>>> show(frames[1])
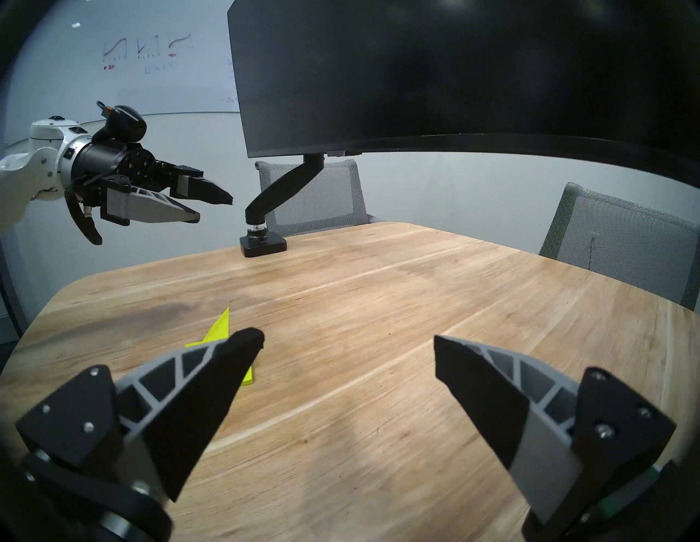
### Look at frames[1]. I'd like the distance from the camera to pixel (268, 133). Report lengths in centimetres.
50.9cm.

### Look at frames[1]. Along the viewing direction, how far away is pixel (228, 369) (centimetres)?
8.6cm.

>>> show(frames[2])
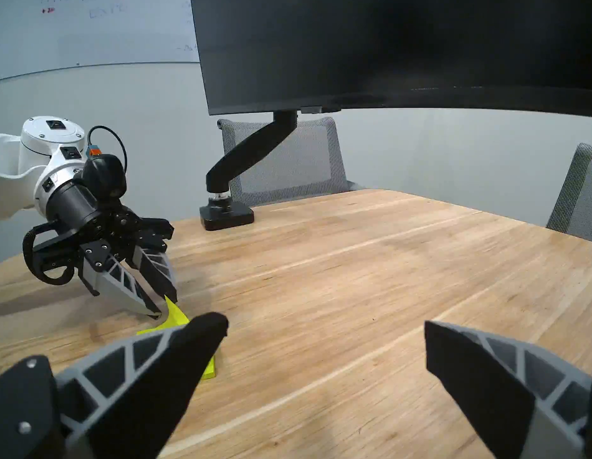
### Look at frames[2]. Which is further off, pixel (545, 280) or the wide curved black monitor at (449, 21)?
Pixel (545, 280).

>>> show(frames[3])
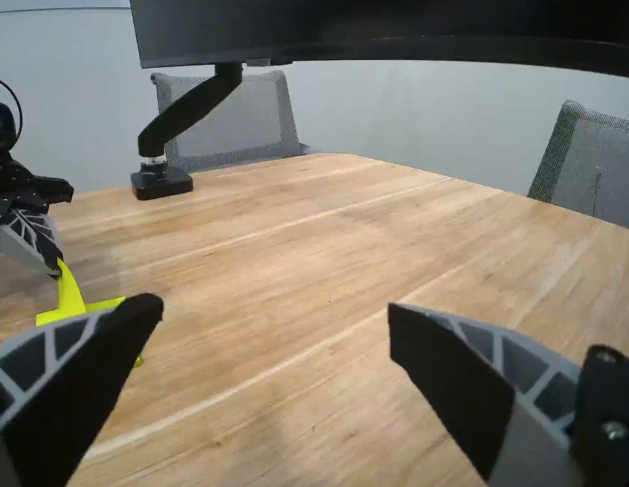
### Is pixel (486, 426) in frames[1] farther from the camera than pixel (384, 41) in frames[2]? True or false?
False.

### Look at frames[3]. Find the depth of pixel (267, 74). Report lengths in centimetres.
109.2cm.

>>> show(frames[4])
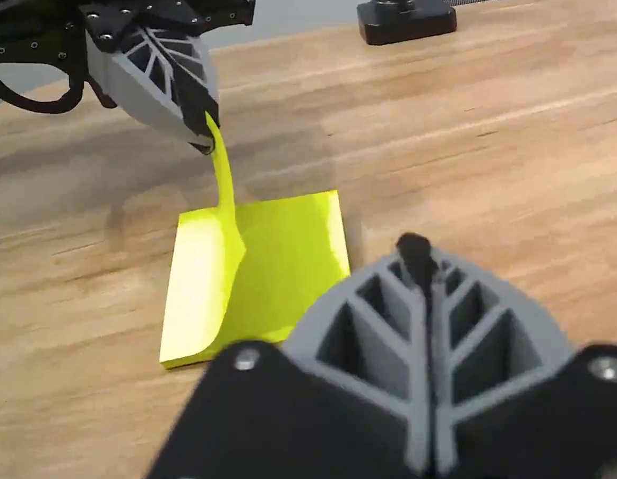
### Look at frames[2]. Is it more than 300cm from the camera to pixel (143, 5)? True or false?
False.

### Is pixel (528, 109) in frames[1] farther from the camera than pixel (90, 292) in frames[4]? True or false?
False.

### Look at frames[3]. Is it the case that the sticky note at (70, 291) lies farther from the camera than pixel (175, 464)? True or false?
True.

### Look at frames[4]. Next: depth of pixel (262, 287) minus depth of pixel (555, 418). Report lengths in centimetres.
16.1cm.

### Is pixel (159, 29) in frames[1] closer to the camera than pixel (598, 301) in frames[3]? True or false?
False.

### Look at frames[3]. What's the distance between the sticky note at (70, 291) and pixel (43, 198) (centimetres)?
12.7cm.

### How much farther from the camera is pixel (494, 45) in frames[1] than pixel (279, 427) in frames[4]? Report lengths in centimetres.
8.4cm.

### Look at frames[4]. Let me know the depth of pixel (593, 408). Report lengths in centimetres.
6.5cm.

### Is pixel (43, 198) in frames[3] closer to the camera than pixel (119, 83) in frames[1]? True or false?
True.

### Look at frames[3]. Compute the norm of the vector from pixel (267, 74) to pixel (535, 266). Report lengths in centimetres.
97.7cm.

